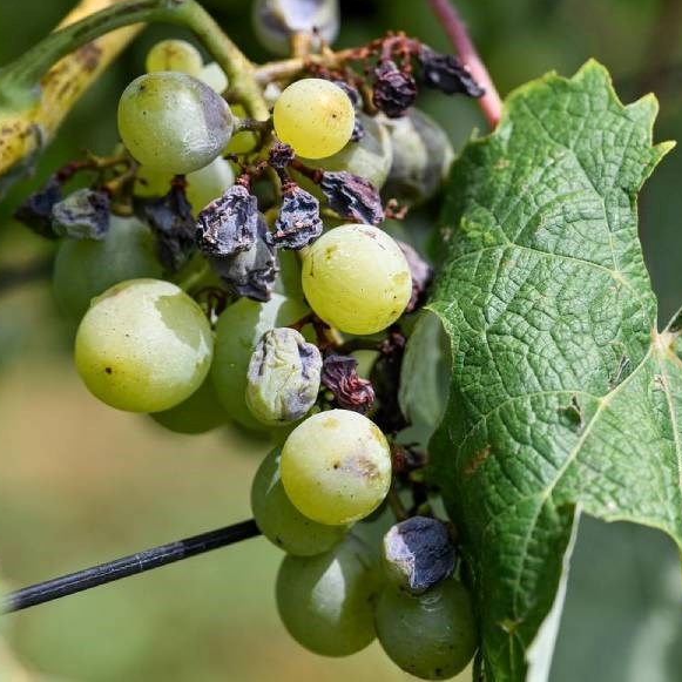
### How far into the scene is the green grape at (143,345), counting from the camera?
208 millimeters

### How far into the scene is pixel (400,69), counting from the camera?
228 millimeters

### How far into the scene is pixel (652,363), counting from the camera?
215 millimeters

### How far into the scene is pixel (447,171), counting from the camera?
235 millimeters

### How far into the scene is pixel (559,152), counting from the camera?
221 millimeters

